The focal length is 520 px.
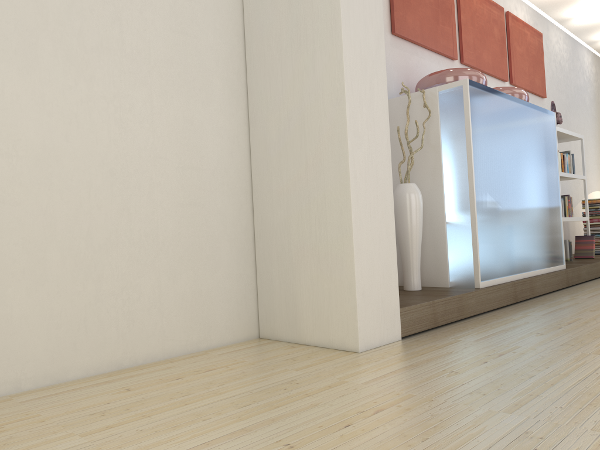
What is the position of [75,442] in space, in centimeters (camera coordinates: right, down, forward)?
(-65, 63, 149)

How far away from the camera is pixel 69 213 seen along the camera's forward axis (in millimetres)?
2240

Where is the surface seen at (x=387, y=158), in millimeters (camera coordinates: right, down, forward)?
(454, -345, 2694)

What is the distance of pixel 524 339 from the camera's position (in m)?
2.55

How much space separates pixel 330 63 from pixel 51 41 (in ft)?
4.12

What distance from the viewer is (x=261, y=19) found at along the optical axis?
289 cm

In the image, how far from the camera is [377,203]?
2.61 metres

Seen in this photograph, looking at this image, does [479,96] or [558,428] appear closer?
[558,428]

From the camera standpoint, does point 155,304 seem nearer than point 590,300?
Yes

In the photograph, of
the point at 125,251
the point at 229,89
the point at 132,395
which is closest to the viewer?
the point at 132,395

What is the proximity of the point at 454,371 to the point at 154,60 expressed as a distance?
200 cm

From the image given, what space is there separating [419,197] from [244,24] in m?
1.55

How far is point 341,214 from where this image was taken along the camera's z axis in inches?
98.7

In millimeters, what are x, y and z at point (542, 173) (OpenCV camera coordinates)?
(2017, -432, 4326)

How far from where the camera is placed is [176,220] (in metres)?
2.61

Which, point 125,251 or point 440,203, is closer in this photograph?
point 125,251

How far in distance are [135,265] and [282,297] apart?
31.5 inches

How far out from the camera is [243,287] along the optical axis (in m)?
2.90

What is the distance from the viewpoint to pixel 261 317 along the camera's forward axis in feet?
9.62

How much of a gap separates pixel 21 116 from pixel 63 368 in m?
1.06

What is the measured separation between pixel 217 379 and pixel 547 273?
3.21 meters

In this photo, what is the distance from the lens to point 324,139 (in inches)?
101

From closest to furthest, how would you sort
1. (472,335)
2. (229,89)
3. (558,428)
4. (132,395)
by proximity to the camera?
1. (558,428)
2. (132,395)
3. (472,335)
4. (229,89)
